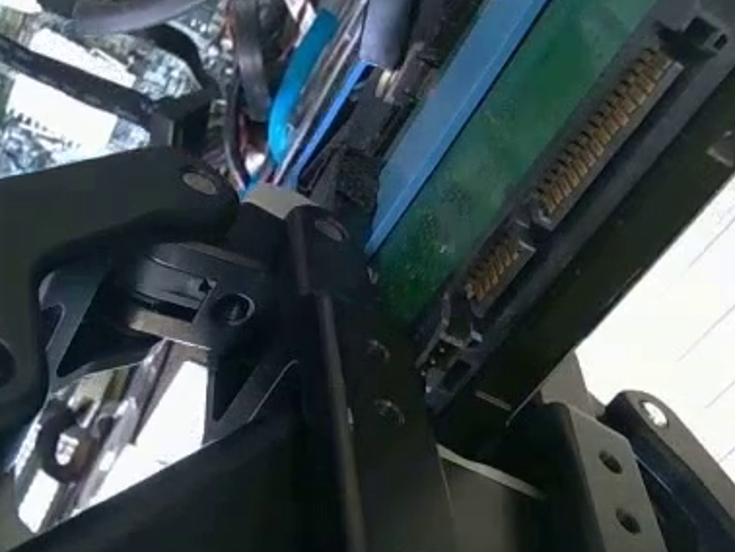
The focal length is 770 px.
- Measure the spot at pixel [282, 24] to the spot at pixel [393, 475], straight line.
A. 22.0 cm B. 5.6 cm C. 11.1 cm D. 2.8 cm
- A. 22.0 cm
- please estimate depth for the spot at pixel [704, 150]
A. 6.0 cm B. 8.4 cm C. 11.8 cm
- B. 8.4 cm
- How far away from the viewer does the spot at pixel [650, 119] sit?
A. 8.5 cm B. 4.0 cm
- A. 8.5 cm
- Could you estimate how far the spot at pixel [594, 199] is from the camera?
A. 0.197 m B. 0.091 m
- B. 0.091 m
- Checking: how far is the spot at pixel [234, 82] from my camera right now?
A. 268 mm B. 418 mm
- A. 268 mm
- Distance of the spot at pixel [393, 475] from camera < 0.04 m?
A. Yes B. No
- B. No
